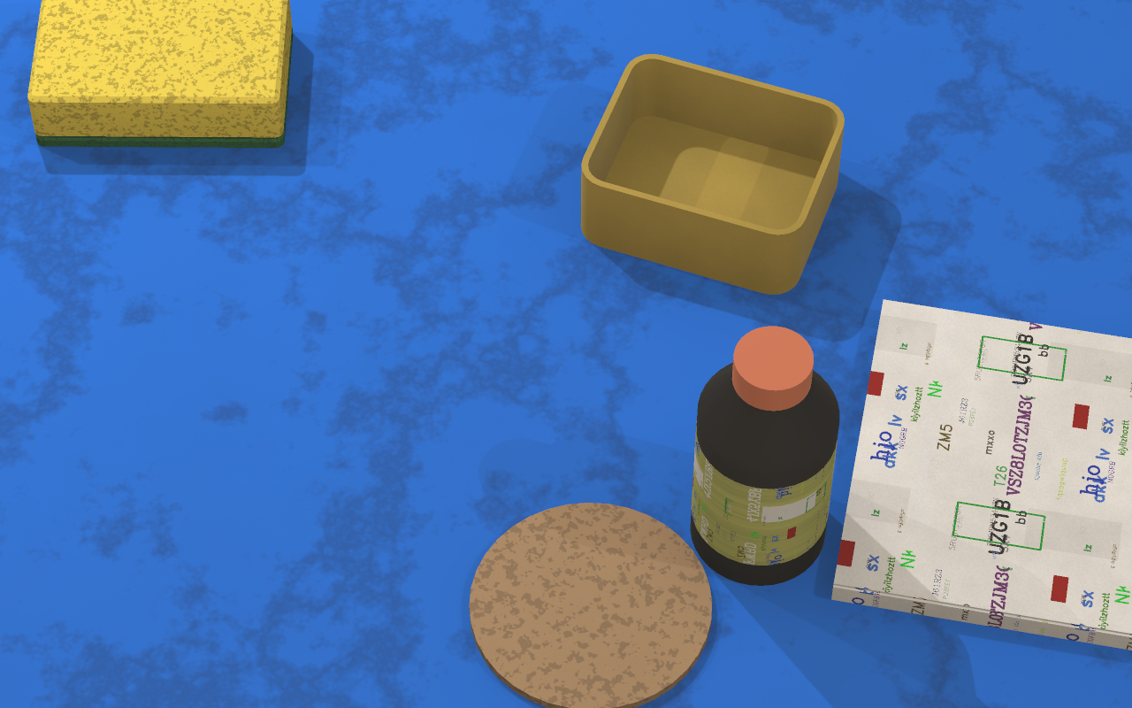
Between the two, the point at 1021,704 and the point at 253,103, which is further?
the point at 253,103

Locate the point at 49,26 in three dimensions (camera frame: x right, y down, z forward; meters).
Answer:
(-0.228, -0.145, 1.370)

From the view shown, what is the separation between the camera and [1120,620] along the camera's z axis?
3.982 feet

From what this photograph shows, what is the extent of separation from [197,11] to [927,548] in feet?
1.341

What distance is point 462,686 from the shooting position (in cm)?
120.8

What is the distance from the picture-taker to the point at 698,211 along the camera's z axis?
1.297m

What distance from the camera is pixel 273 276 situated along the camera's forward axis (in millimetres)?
1328

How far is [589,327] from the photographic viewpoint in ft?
4.305

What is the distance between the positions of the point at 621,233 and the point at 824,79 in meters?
0.137

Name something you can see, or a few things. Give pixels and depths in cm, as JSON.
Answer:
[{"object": "sponge", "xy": [161, 73], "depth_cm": 135.4}, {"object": "tray", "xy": [711, 173], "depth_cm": 135.9}]

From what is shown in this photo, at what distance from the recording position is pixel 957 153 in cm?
137.0

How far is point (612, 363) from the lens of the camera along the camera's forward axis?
130.1cm

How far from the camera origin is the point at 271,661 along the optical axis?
1214mm

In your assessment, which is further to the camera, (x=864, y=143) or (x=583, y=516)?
(x=864, y=143)

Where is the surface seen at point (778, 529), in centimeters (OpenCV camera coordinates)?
(8.3, 6.8, 120.3)

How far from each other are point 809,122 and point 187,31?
0.277 m

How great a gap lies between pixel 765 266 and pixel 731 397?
5.92 inches
